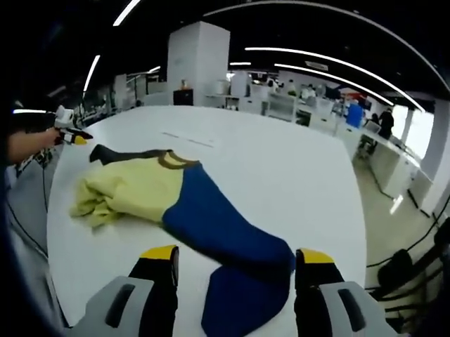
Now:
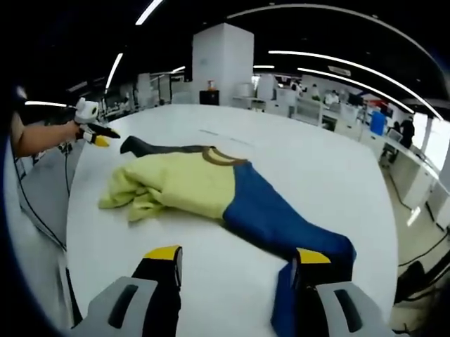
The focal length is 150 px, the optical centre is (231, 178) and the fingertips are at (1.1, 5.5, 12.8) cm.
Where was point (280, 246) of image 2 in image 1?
[215, 248]
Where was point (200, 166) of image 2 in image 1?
[154, 171]
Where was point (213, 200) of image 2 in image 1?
[157, 204]
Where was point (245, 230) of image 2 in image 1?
[182, 233]
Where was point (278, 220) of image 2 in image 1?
[216, 222]
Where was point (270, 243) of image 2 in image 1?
[205, 246]
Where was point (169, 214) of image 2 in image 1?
[122, 219]
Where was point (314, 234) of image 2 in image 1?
[252, 237]
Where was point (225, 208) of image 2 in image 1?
[164, 212]
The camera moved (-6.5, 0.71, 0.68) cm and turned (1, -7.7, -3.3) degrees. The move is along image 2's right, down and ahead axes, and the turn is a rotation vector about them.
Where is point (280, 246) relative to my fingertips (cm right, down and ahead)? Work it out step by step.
Match in image 1: (215, 248)
Lens distortion: too large to triangulate
Depth ≈ 16.5 cm
Right of the camera ≈ 6.1 cm
Down from the camera ≈ 8.3 cm
Offset = (right, down, depth) - fingertips = (6.1, 8.3, 16.5) - (1.1, 5.5, 12.8) = (5.0, 2.8, 3.7) cm
Between the fingers? no
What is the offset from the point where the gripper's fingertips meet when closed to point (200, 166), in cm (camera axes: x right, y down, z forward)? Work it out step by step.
Match in image 1: (154, 171)
Lens distortion: too large to triangulate
Depth ≈ 32.9 cm
Right of the camera = (x - centre x) × depth / focal length = (200 - 231) × 32.9 / 150 = -6.8 cm
Down from the camera = (y - centre y) × depth / focal length = (166 - 178) × 32.9 / 150 = -2.6 cm
Offset = (right, down, depth) - fingertips = (-6.8, -2.6, 32.9) - (1.1, 5.5, 12.8) = (-7.9, -8.1, 20.1) cm
Between the fingers? no
